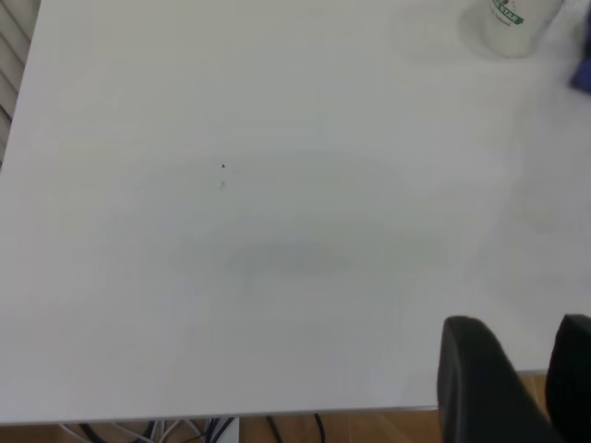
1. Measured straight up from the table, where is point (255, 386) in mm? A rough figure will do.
0
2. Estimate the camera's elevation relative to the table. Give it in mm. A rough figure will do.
477
